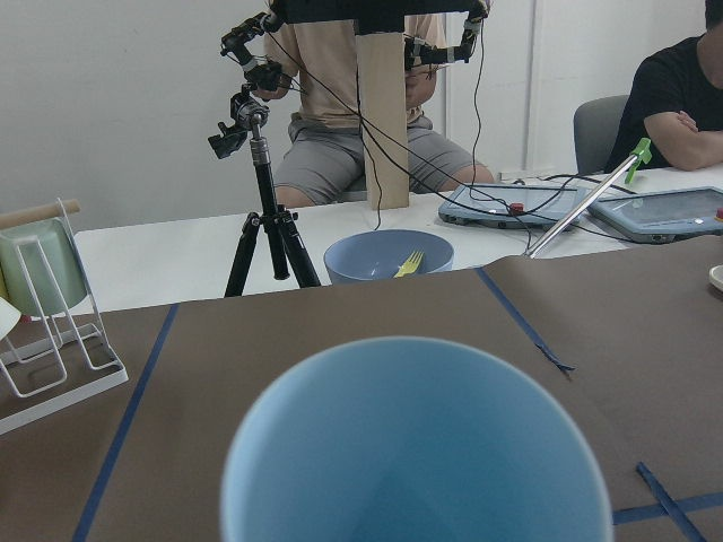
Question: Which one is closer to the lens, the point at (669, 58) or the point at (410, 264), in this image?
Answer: point at (410, 264)

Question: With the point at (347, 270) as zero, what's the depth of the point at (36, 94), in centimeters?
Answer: 136

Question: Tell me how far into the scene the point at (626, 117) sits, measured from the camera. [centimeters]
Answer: 161

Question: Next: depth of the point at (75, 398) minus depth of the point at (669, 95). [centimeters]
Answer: -95

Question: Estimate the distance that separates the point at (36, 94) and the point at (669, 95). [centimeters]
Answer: 235

